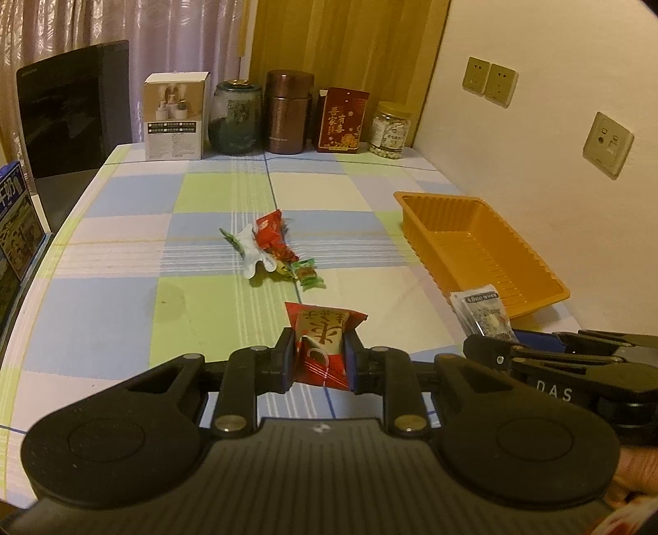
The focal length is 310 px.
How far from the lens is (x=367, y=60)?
2.214 ft

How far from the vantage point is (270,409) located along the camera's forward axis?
261mm

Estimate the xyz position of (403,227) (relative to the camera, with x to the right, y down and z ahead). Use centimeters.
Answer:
(14.1, -5.5, 50.4)

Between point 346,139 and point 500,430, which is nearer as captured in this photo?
point 500,430

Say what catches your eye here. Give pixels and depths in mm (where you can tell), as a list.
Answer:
- brown canister [288, 111]: 635 mm
- dark glass jar [235, 119]
- dark chair [70, 111]
- red box [341, 119]: 685 mm
- grey pouch [483, 315]: 199 mm
- white box [175, 117]: 541 mm

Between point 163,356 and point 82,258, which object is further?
point 82,258

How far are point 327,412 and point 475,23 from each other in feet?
2.864

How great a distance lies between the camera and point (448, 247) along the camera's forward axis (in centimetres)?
50.5

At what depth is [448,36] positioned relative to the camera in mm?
631

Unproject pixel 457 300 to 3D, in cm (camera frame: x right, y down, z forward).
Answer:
(10.1, 3.0, 20.8)

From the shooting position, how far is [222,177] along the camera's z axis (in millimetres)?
577

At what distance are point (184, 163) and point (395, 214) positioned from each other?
455mm

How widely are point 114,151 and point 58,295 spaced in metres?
0.480

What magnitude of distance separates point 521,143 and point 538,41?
238 millimetres

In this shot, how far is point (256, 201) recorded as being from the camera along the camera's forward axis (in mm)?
530

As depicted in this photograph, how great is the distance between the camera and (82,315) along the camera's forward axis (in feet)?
0.932

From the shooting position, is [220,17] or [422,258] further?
[220,17]

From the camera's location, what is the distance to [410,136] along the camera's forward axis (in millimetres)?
863
